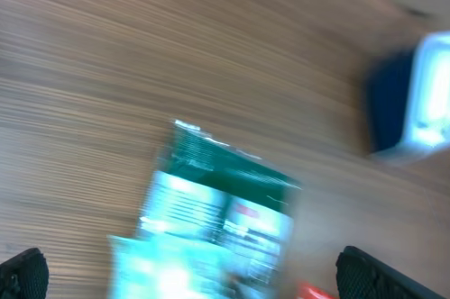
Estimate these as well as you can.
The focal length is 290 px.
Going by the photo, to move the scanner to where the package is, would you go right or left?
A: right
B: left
B
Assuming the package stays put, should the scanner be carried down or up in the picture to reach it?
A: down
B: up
A
